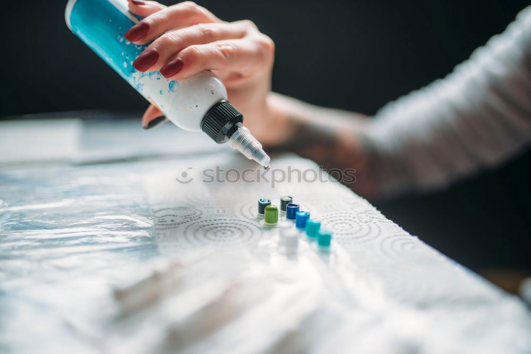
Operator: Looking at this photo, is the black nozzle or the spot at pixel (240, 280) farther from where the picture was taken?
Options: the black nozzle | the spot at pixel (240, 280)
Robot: the black nozzle
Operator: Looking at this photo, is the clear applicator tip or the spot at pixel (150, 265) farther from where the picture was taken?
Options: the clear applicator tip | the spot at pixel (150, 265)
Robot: the clear applicator tip
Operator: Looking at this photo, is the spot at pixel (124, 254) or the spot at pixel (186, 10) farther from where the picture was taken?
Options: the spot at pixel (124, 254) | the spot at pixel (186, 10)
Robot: the spot at pixel (186, 10)
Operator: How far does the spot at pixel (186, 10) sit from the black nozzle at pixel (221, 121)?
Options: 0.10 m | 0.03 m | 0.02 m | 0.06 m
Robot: 0.10 m
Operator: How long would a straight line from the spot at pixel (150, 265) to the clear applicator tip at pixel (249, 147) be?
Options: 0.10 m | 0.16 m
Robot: 0.10 m
